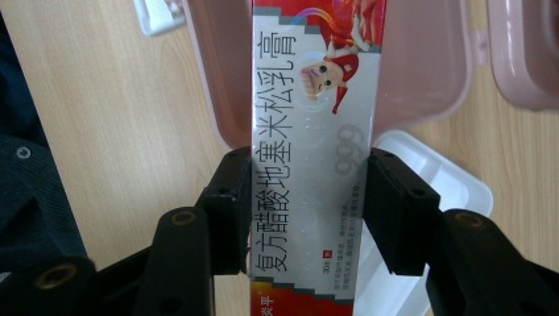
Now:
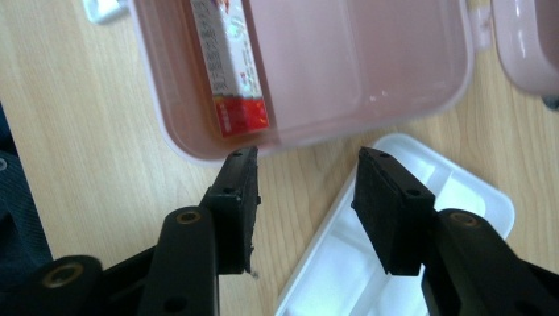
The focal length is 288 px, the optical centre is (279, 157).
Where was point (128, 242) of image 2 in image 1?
[151, 226]
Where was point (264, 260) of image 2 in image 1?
hidden
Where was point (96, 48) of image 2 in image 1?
[121, 45]
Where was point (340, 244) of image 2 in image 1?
hidden
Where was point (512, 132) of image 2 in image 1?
[494, 129]
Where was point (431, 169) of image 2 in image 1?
[423, 161]
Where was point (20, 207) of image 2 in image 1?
[45, 192]
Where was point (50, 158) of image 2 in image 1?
[79, 148]
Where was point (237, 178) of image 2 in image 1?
on the gripper
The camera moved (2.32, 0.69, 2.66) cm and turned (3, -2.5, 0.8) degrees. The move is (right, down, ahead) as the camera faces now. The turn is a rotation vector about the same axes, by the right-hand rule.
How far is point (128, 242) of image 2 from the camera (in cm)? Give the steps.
Same point in image 1: (151, 226)
Lens distortion: small
With the camera's turn undone = (151, 226) rotated by (-3, 2.5, -0.8) degrees = (165, 242)
Parallax in x = 165 − 128 = 37 px
Pixels from centre = 165 − 279 = -114 px
Depth = (focal length × move right − pixels from centre × move ahead) ÷ parallax = (288 × 2.32 − (-114) × 2.66) ÷ 37 = (668.16 − (-303.24)) ÷ 37 = 971.4 ÷ 37 = 26.3 cm
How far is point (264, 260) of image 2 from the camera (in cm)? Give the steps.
Same point in image 1: hidden, so can't triangulate
Depth ≈ 27.7 cm
